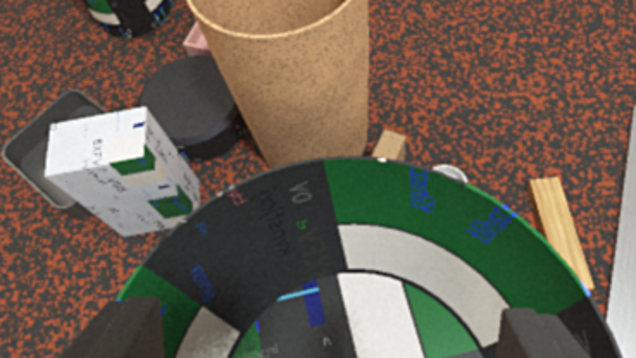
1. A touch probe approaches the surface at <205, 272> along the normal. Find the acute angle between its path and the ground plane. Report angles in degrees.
15
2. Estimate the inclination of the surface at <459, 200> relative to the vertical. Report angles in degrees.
7
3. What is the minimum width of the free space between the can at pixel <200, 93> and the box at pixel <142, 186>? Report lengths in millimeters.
14
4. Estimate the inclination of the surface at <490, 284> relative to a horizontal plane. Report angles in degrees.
71
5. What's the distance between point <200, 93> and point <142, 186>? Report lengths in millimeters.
102
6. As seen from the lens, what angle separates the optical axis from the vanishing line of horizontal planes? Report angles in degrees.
64
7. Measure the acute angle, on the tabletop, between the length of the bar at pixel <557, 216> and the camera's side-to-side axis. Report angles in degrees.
86
